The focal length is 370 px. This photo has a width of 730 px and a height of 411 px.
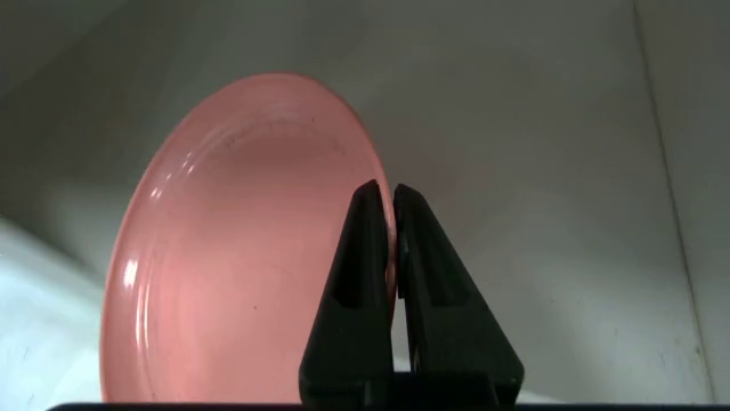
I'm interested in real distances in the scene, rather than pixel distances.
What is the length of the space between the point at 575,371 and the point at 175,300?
0.186m

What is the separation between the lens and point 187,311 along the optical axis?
0.171 meters

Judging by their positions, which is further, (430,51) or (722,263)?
(430,51)

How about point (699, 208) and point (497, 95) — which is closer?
point (699, 208)

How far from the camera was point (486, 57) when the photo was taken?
0.912ft

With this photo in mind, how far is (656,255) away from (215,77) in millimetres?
369

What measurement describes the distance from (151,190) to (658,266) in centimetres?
25.0

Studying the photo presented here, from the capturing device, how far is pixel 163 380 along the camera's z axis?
0.162 metres

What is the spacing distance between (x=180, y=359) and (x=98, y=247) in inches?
6.79

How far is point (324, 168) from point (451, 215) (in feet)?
0.319

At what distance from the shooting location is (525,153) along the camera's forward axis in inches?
8.84

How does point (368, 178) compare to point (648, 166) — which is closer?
point (368, 178)

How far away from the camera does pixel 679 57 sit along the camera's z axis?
19.6 cm

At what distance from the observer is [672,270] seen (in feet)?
0.557

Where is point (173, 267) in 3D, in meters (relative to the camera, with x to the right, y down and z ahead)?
(-0.092, 0.030, 0.180)

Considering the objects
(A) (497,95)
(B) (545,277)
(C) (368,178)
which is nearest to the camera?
(C) (368,178)

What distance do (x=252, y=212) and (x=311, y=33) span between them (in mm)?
254

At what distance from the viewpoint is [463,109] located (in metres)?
0.257

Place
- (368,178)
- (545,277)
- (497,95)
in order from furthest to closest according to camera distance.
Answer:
1. (497,95)
2. (545,277)
3. (368,178)

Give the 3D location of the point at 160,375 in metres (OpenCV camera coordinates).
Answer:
(-0.091, 0.075, 0.164)

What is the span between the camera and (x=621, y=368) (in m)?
0.157

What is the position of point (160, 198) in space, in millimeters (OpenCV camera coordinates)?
(-103, -4, 186)

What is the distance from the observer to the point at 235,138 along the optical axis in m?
0.173
